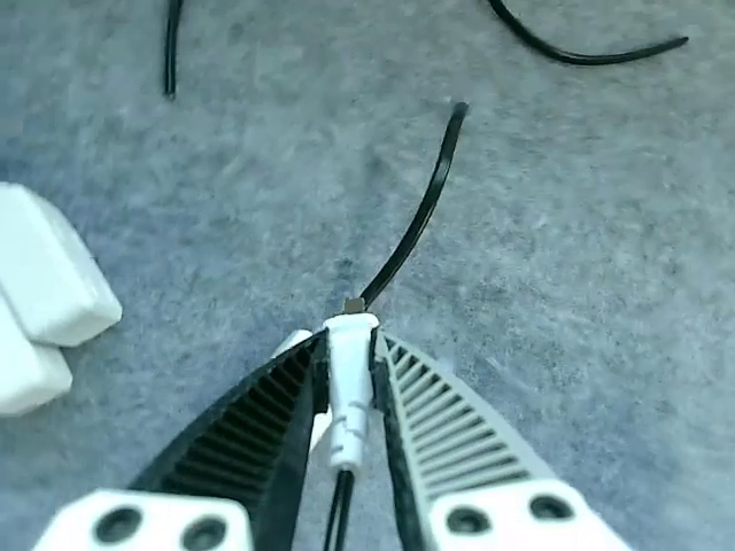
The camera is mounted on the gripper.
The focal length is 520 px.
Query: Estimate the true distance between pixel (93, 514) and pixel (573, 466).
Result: 8.0 inches
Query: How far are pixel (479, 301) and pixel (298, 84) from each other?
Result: 4.6 inches
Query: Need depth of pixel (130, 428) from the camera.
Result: 7.0 inches
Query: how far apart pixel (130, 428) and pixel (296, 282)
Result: 3.0 inches
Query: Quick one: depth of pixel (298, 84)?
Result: 8.4 inches
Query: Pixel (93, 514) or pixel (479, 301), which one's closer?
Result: pixel (93, 514)
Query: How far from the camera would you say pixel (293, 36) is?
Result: 8.5 inches
